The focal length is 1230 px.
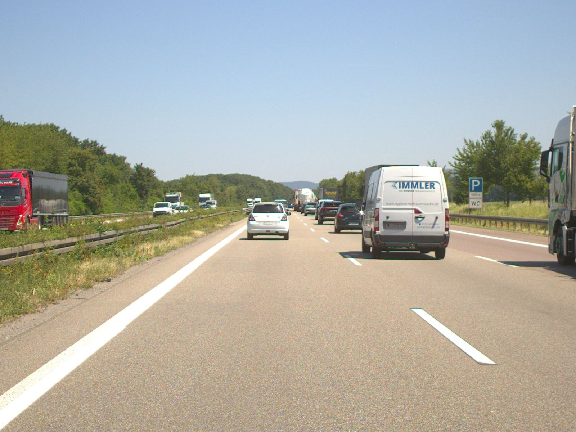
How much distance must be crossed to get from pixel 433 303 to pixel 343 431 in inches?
426

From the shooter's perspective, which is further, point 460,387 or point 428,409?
point 460,387

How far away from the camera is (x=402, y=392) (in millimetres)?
10037

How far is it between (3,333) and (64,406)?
5680 millimetres

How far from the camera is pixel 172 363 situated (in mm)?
11650

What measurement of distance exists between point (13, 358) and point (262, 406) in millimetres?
3568

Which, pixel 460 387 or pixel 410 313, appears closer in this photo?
pixel 460 387

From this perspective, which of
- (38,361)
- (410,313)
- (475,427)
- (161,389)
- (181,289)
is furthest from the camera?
(181,289)

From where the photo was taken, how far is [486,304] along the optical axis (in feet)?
61.5

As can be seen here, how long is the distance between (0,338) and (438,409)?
6.58m

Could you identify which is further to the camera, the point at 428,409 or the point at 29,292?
the point at 29,292

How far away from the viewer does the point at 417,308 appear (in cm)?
1786

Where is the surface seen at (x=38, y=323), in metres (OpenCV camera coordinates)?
(-3.20, 1.37, 15.83)

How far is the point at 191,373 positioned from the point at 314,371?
1.11 metres

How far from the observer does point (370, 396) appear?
9790 mm

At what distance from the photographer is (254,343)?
1337 centimetres

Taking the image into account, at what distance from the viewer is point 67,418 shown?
8.73 m

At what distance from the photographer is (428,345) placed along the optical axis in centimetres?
1322

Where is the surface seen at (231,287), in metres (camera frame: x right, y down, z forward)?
(-1.00, 1.26, 21.82)

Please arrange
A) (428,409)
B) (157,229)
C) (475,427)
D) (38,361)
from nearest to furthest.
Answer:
(475,427)
(428,409)
(38,361)
(157,229)

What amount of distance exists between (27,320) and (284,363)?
562 cm

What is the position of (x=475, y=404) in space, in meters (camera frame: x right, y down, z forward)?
(1.43, 1.43, 9.42)

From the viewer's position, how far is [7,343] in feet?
44.5
